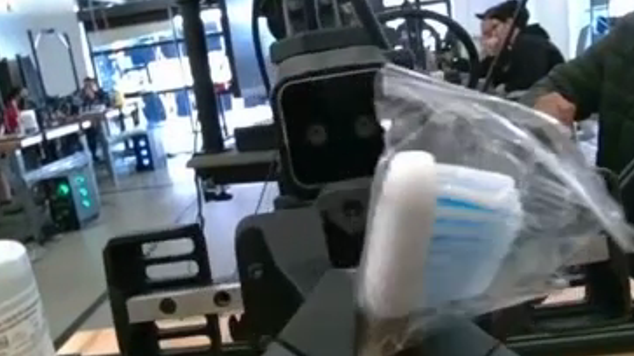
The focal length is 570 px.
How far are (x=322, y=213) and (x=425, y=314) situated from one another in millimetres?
118

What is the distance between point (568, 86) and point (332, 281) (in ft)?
4.47

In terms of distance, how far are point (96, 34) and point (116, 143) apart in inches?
39.66

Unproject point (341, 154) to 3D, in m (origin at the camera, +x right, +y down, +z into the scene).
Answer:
(0.009, -0.009, 0.220)

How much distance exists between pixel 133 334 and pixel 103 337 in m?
0.58

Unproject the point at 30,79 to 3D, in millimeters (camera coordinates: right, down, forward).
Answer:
(-2452, -843, 4840)

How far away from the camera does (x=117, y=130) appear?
17.288 ft

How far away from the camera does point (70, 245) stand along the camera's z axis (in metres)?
4.16

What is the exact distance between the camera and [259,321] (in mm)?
181

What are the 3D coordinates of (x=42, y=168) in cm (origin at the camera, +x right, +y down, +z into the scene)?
(-219.9, -7.5, 452.0)

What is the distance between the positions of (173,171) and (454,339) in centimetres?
558.7

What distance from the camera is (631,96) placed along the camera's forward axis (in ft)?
3.89

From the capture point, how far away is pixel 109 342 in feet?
2.31

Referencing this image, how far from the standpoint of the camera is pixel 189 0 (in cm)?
119.8

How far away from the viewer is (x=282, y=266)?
0.17 metres

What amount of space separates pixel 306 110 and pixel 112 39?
5409 millimetres

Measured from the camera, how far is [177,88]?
17.192ft

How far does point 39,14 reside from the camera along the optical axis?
516.6 cm
